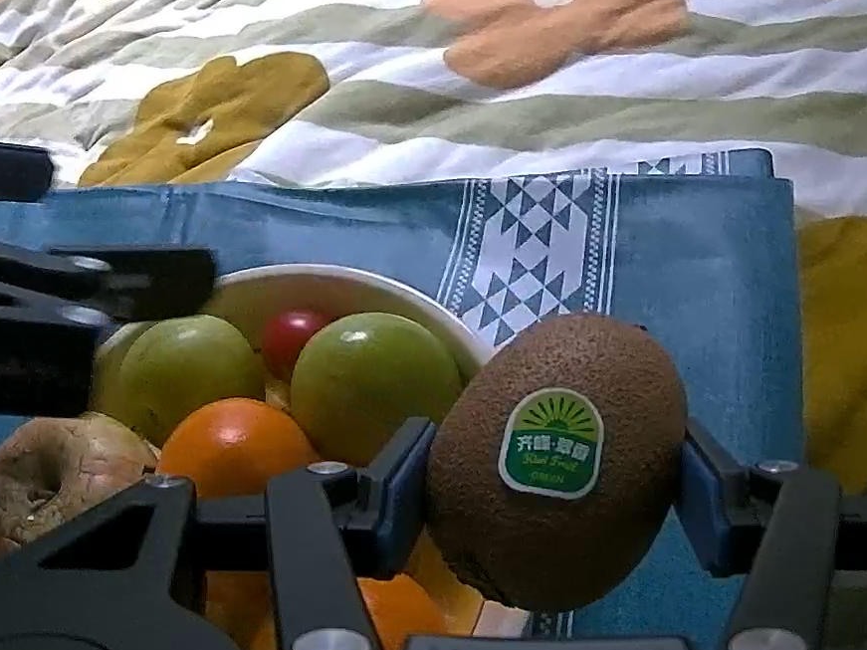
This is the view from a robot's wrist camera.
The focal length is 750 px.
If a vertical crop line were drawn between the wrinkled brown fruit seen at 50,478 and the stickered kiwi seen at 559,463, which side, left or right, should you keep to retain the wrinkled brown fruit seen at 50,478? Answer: left
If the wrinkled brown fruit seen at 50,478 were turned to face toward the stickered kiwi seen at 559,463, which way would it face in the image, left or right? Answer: right
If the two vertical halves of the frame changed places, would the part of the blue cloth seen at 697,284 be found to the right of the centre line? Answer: no
